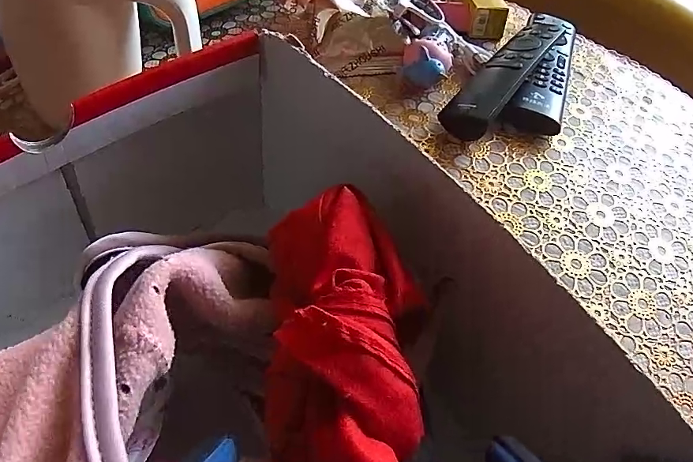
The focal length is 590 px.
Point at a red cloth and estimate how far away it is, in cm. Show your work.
Pixel: (343, 392)
Endpoints: (265, 412), (419, 394)
Size in the image = sqrt((419 - 265)^2 + (412 - 394)^2) = 155 px
Real size: about 4.5 cm
Depth = focal length * real size / size in the image = 590 * 4.5 / 155 = 17.1 cm
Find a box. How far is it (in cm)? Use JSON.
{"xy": [225, 136], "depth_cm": 27.2}
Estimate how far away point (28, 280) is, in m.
0.256
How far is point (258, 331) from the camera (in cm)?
21.2
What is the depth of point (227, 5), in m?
0.425
